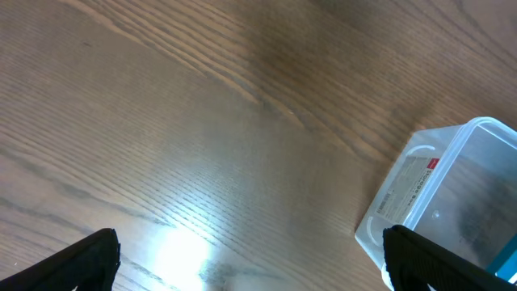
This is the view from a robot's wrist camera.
Is the container near [446, 195] less than 63 cm from the gripper's fingertips?
Answer: Yes.
